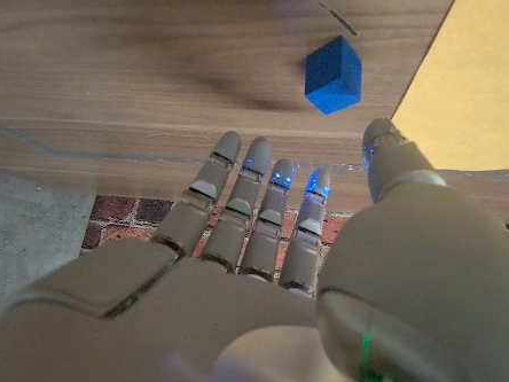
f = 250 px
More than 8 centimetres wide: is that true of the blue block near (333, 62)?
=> No
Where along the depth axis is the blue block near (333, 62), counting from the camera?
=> Measured from the camera, the blue block near (333, 62) is 13.8 centimetres away.
